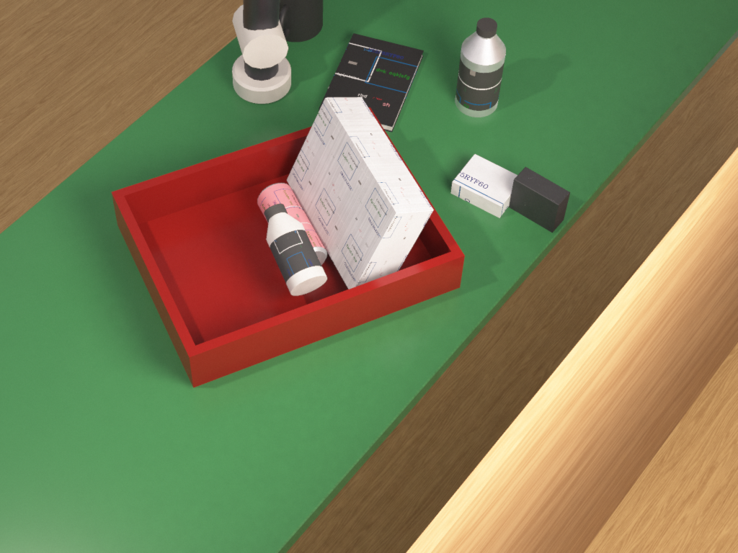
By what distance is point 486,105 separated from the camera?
210.2 centimetres

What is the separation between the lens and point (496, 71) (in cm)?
205.0

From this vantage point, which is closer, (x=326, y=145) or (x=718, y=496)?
(x=326, y=145)

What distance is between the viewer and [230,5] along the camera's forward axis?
11.213ft

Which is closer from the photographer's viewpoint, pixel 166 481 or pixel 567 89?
pixel 166 481

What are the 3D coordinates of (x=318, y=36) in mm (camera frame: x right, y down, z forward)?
(-82, -388, 2213)

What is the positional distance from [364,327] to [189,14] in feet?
5.670

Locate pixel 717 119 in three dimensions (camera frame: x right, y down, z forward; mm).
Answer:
(824, -371, 3245)

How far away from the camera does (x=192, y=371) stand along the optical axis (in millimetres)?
1786

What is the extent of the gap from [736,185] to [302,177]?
60.1cm

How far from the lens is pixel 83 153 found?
3.119m

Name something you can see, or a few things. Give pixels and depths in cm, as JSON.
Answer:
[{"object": "box", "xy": [484, 185], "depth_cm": 200.4}]

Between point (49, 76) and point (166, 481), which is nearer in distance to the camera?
point (166, 481)

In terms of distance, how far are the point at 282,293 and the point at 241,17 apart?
0.438m

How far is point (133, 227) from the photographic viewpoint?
6.160 feet

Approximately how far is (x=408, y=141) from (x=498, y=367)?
2.801 ft

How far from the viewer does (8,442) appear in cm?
176.1

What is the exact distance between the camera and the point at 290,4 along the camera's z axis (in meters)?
2.139
